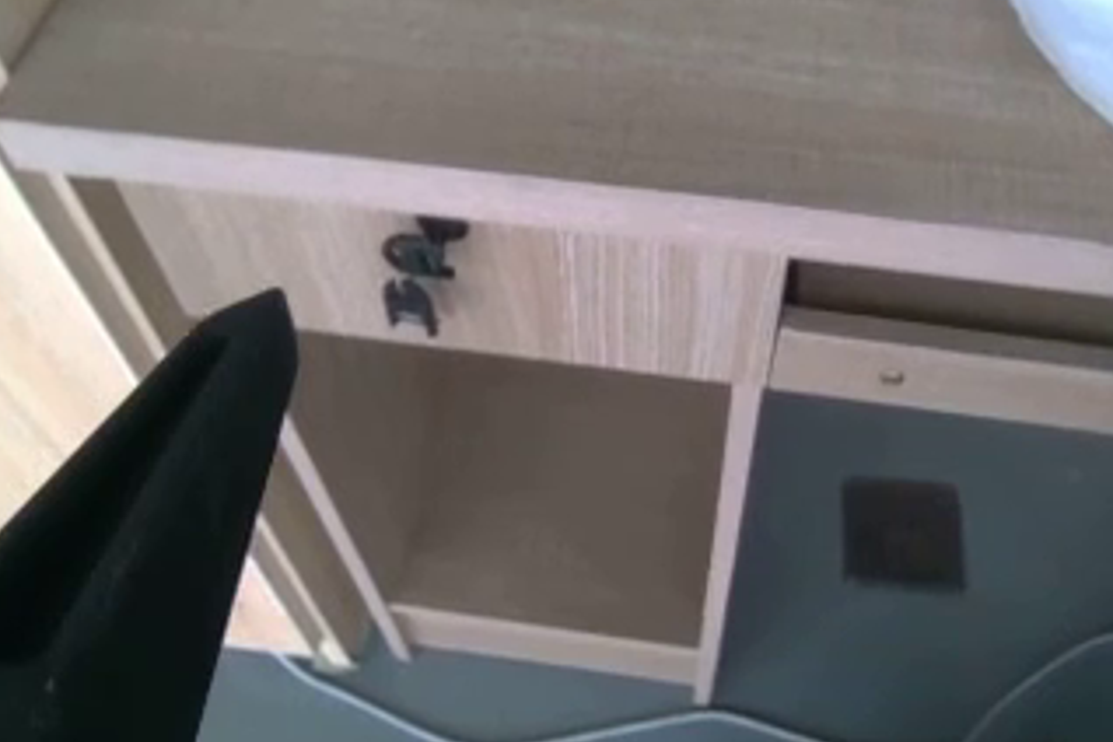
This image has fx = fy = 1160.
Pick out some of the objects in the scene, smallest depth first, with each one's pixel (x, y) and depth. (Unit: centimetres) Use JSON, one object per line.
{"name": "wooden cabinet", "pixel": [551, 295], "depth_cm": 51.6}
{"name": "wooden cabinet", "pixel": [533, 512], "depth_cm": 100.0}

